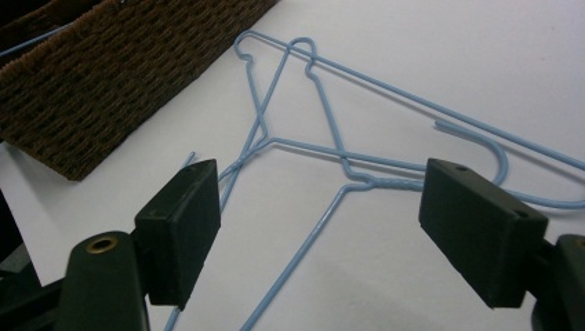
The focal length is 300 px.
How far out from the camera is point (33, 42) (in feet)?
1.475

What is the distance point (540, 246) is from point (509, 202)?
11 millimetres

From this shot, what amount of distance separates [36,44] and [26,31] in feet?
0.064

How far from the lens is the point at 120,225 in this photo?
0.900 ft

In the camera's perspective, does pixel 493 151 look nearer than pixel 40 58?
Yes

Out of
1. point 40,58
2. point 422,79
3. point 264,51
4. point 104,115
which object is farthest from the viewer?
point 264,51

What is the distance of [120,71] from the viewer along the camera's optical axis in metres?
0.326

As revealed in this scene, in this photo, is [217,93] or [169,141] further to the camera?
[217,93]

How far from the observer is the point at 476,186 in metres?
0.080

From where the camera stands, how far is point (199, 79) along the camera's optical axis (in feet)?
1.258

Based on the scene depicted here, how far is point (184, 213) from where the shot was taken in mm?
73

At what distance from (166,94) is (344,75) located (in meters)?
0.219

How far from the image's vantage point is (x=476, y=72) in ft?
0.780

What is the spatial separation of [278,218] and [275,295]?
0.178 feet

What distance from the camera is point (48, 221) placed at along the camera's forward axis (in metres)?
0.313

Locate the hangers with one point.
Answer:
(330, 138)

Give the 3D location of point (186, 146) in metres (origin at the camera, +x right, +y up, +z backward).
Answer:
(-0.108, 0.020, -0.311)

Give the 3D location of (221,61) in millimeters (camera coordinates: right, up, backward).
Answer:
(-91, 137, -391)
